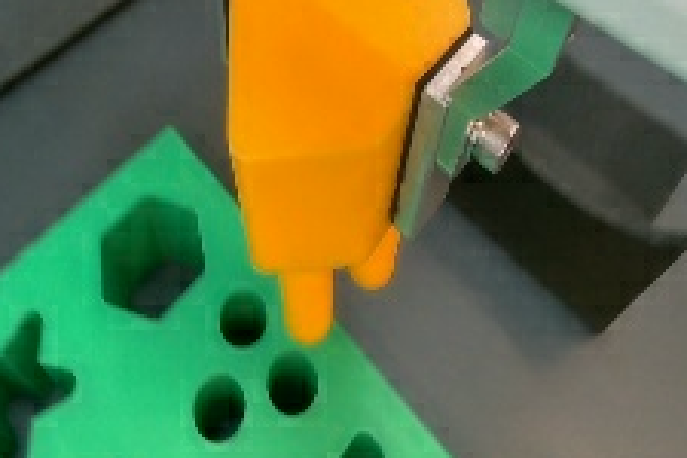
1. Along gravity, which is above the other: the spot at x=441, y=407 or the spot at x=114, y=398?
The spot at x=114, y=398 is higher.
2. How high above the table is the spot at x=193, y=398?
It's 5.0 centimeters up.
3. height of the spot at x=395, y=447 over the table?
It's 4.9 centimeters up.
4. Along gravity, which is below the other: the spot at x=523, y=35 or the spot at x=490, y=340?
The spot at x=490, y=340 is lower.
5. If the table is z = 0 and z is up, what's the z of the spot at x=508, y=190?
Its height is 3.4 centimeters.
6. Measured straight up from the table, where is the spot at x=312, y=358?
It's 5.0 centimeters up.
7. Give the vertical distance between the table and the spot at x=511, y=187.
Its height is 3.7 centimeters.
